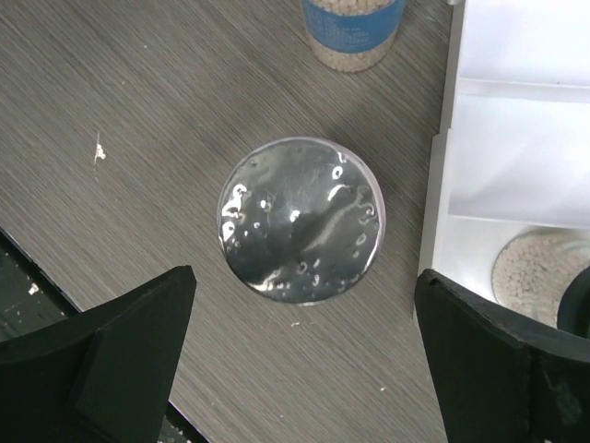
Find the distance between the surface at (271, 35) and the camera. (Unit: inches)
Approximately 10.8 inches.
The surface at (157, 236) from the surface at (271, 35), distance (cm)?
Approximately 16.4 centimeters.
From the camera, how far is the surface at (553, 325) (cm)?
Approximately 18.2 centimeters.
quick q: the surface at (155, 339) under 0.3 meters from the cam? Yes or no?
Yes.
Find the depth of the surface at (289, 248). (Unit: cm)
Approximately 13.2 centimeters.
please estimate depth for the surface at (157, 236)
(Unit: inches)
Approximately 11.7 inches.
